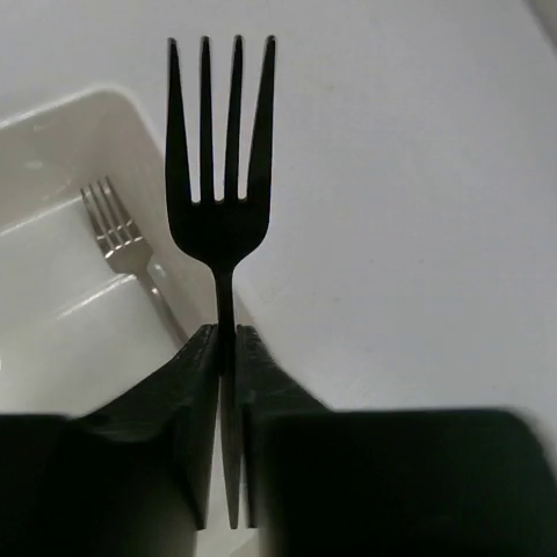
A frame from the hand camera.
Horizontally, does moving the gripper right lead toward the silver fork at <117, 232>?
No
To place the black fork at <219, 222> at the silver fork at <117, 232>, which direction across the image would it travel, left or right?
Left
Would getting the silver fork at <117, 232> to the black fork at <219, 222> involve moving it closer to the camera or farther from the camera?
Closer
